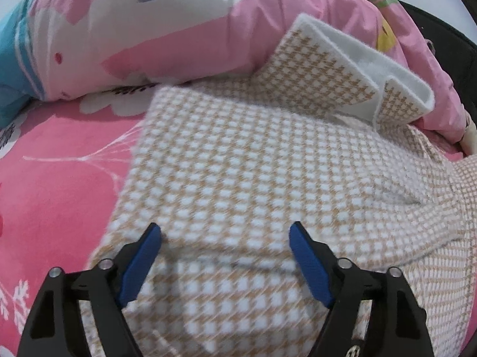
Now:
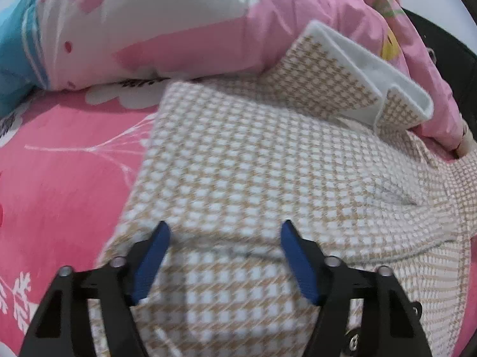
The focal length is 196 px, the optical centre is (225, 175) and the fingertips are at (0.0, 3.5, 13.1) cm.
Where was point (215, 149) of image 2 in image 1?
[201, 154]
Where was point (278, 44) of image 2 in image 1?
[266, 41]
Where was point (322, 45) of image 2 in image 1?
[312, 39]
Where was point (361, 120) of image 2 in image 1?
[360, 116]
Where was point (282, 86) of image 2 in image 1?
[274, 84]
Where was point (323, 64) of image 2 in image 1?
[314, 59]
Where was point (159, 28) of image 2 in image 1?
[142, 34]
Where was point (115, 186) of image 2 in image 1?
[105, 195]
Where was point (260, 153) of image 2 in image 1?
[249, 156]
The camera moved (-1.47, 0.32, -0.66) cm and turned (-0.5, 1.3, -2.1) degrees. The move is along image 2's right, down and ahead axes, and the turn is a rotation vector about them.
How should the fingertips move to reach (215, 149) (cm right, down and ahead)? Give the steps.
Match in image 1: (201, 154)
Lens distortion: small
With the camera's turn undone = (201, 154) rotated by (0.5, -1.3, 2.1) degrees = (197, 151)
Shift in x = 197 - 215 = -18 px
Pixels from centre = 197 - 225 = -28 px
Depth = (focal length * move right - pixels from centre * move ahead) / shift = (196 * (-1.47) - (-28) * (-0.66)) / (-18) = (-288.12 - 18.48) / (-18) = -306.6 / (-18) = 17.0 cm
Right of the camera = (x - centre x) * depth / focal length = (215 - 225) * 17.0 / 196 = -0.9 cm
Down from the camera = (y - centre y) * depth / focal length = (149 - 175) * 17.0 / 196 = -2.3 cm
From the fingertips = (right, down, depth) - fingertips = (-0.9, -2.3, 17.0) - (0.0, 3.5, 13.1) = (-0.9, -5.8, 3.9) cm
Would closing now pinch that exact spot? no
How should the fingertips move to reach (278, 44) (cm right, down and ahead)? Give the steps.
Match in image 1: (266, 41)
Lens distortion: too large to triangulate
Depth by eye: about 19.3 cm
Right of the camera: about 6.5 cm
Down from the camera: about -15.9 cm
From the fingertips = (right, down, depth) - fingertips = (6.5, -15.9, 19.3) - (0.0, 3.5, 13.1) = (6.5, -19.4, 6.2) cm
Would closing now pinch that exact spot? no
